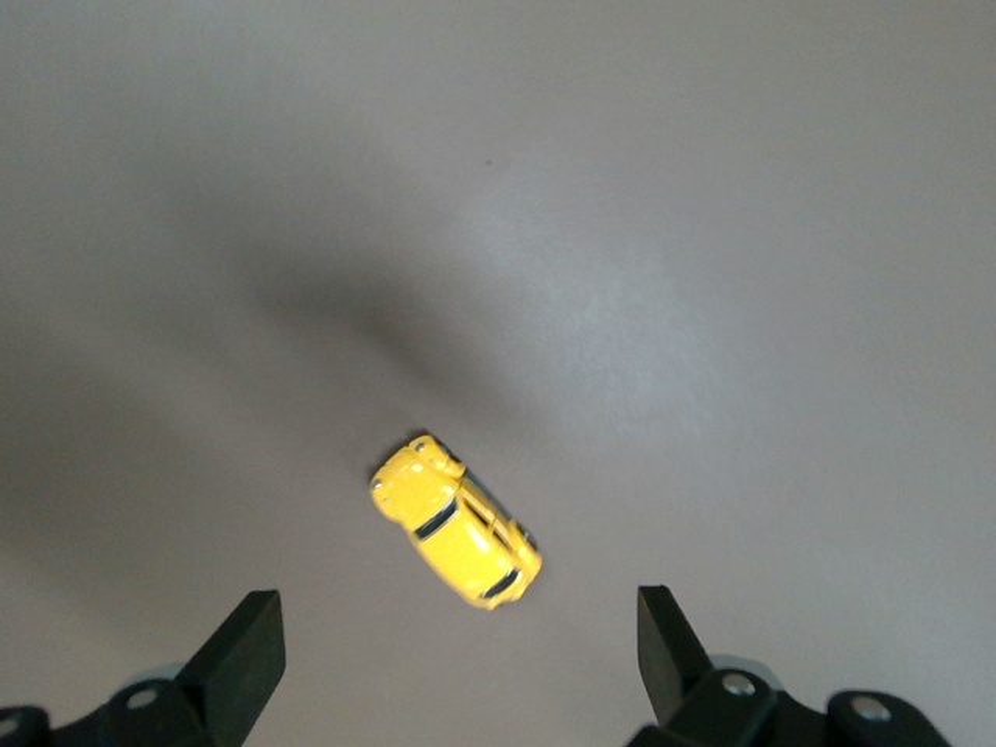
The breadth of the car is about 4.7 centimeters.
The car is at a depth of 31.1 centimeters.
Lengthwise, the car comes in at around 10.3 centimeters.
